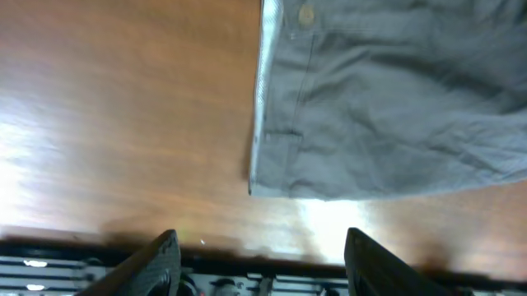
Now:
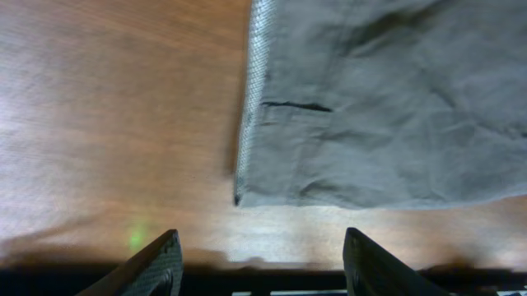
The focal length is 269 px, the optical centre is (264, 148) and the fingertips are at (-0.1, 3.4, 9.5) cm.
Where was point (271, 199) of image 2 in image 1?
[271, 190]
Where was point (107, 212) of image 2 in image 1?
[169, 204]
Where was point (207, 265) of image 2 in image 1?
[229, 252]
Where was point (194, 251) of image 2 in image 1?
[221, 238]
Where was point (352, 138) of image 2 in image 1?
[315, 150]
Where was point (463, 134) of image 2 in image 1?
[386, 147]
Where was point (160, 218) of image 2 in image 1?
[201, 209]
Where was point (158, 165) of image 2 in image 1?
[202, 170]
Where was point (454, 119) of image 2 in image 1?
[376, 138]
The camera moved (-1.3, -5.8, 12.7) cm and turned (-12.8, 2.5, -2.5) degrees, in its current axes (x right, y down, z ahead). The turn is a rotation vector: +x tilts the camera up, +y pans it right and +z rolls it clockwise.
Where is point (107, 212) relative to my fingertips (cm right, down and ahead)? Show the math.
In image 1: (169, 204)
Lens distortion: small
With the camera's turn undone = (169, 204) rotated by (12.8, -2.5, 2.5) degrees = (156, 139)
Disparity in y = 139 - 212 = -73 px
Pixels from centre = 139 - 148 = -9 px
Depth = (focal length * move down - pixels from centre * move ahead) / disparity = (269 * (-5.8) - (-9) * 12.7) / (-73) = (-1560.2 - (-114.3)) / (-73) = -1445.9 / (-73) = 19.8 cm
Right of the camera: about -11.7 cm
Down from the camera: about 4.8 cm
Offset = (right, down, depth) - fingertips = (-11.7, 4.8, 19.8) - (-0.1, 3.4, 9.5) = (-11.6, 1.4, 10.3) cm
Between the fingers? no
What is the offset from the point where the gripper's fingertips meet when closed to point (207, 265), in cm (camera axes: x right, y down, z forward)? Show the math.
In image 1: (229, 252)
Lens distortion: small
With the camera's turn undone = (229, 252) rotated by (12.8, -2.5, 2.5) degrees = (216, 186)
Disparity in y = 186 - 265 = -79 px
Pixels from centre = 186 - 148 = 38 px
Depth = (focal length * move down - pixels from centre * move ahead) / disparity = (269 * (-5.8) - 38 * 12.7) / (-79) = (-1560.2 - 482.6) / (-79) = -2042.8 / (-79) = 25.9 cm
Right of the camera: about -5.5 cm
Down from the camera: about 11.4 cm
Offset = (right, down, depth) - fingertips = (-5.5, 11.4, 25.9) - (-0.1, 3.4, 9.5) = (-5.4, 8.0, 16.4) cm
Between the fingers? no
